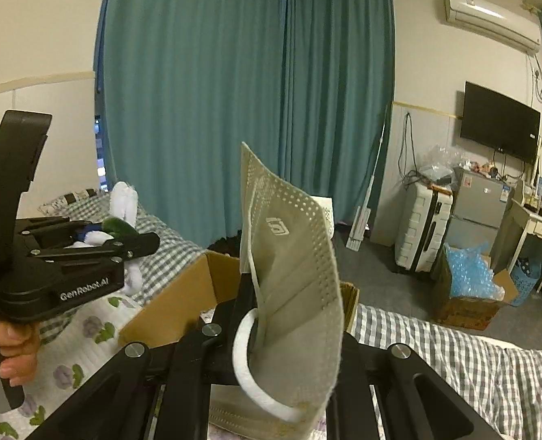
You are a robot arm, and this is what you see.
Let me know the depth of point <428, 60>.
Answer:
1.29 m
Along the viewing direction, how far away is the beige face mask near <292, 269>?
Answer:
0.09 m
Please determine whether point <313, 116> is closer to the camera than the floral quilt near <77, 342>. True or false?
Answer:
false
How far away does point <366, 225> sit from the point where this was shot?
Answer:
1.86 m
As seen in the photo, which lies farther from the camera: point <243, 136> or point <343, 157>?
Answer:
point <343, 157>
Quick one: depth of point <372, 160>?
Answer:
1.84 m
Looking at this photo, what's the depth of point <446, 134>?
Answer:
1.42 m
